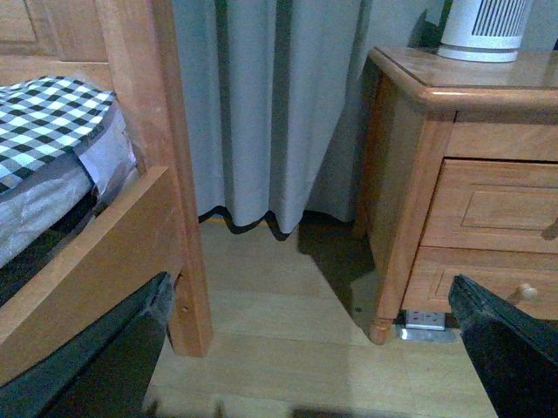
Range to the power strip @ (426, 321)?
70.8 centimetres
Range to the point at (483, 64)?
54.3 centimetres
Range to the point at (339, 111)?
83.0 centimetres
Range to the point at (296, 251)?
92.0 centimetres
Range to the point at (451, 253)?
53.6 centimetres
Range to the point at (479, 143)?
43.7 centimetres
